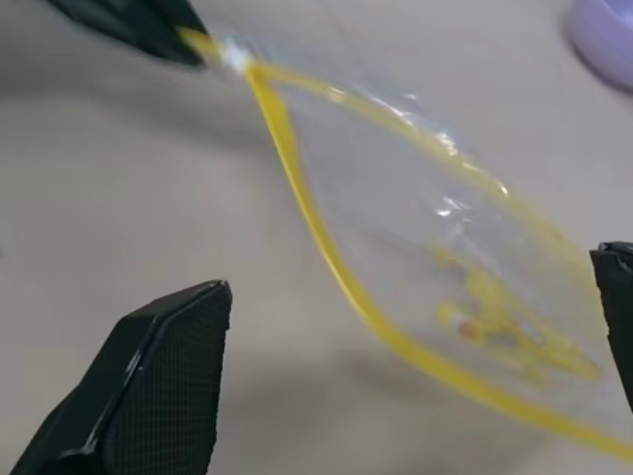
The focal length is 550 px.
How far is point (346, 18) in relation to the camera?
35.7cm

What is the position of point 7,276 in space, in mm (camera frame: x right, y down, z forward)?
(-100, 13, 187)

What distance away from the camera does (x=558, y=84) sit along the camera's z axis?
41.6cm

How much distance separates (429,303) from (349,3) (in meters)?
0.232

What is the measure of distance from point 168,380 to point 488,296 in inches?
7.86

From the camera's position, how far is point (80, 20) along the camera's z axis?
0.619 ft

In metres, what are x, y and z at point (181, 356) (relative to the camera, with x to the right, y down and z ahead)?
(-0.020, 0.017, 0.083)

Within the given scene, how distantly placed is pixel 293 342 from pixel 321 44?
197 millimetres

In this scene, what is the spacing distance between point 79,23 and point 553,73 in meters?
0.361

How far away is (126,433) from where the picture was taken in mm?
66

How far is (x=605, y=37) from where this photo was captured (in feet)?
1.377

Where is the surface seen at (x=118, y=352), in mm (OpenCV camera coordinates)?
(-26, 15, 74)

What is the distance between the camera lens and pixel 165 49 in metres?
0.189

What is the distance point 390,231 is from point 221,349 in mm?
163

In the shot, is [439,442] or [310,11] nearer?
[439,442]

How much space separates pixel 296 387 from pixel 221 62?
114mm

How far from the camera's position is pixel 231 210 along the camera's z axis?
0.232 meters

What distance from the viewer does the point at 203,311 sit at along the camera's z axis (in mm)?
94

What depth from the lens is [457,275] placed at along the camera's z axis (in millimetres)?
253
